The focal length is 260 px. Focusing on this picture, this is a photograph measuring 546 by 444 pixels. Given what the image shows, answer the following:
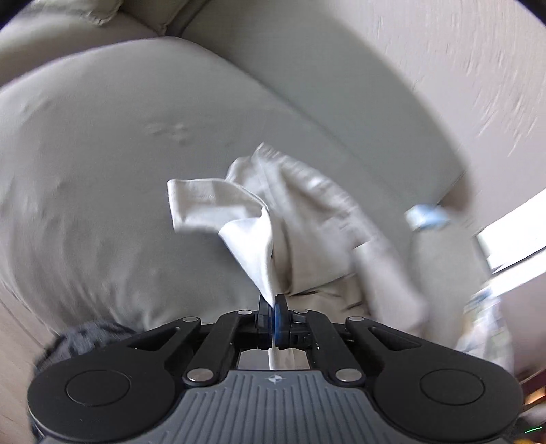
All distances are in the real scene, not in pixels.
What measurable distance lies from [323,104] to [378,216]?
0.317m

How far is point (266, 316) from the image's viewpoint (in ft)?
0.362

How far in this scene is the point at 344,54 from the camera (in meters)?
0.511

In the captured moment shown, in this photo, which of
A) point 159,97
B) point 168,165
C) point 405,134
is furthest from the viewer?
point 405,134

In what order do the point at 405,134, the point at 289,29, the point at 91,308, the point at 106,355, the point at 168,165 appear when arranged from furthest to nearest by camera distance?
the point at 405,134 > the point at 289,29 > the point at 168,165 > the point at 91,308 > the point at 106,355

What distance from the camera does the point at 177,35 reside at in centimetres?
49.6

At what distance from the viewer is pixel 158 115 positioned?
0.293 m

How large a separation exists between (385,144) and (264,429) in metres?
0.700

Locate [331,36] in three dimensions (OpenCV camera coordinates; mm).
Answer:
(140, -522, 492)

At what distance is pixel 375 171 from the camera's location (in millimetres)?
644

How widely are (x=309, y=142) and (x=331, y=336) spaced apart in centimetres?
48.1

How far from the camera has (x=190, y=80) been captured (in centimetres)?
38.2

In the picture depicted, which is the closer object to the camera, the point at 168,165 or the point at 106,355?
the point at 106,355

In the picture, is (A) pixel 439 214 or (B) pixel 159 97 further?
(A) pixel 439 214

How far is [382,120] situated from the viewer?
1.898 feet

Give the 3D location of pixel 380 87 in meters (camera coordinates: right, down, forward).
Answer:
(0.269, -0.395, 0.539)

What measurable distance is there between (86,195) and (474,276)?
79.7 centimetres

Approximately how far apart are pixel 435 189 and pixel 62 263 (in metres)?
0.828

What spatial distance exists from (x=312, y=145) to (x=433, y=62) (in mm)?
504

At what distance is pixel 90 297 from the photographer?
161 millimetres

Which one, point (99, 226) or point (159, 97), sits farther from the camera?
point (159, 97)

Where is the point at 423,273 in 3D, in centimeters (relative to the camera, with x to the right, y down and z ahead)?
(35.7, 8.4, 54.6)

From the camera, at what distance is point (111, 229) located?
0.187 meters
